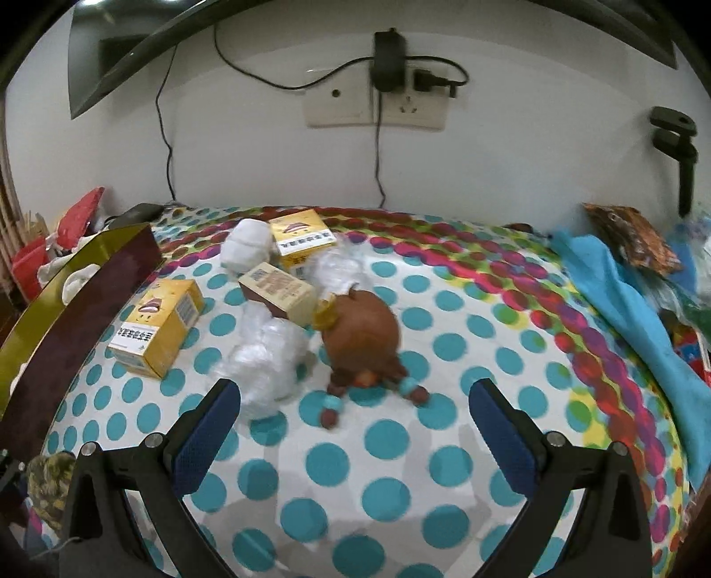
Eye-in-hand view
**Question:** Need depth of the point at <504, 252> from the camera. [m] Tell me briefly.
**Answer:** From the lens, the point at <504, 252> is about 0.270 m away.

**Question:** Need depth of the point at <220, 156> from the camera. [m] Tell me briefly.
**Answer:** From the lens, the point at <220, 156> is about 0.351 m away.

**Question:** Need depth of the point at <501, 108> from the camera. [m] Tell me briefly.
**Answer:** From the lens, the point at <501, 108> is about 0.223 m away.

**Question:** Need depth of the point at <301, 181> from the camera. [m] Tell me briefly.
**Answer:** From the lens, the point at <301, 181> is about 0.356 m away.

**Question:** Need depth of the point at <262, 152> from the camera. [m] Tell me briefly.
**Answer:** From the lens, the point at <262, 152> is about 0.336 m away.

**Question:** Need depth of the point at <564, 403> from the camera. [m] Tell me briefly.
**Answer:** From the lens, the point at <564, 403> is about 0.135 m away.

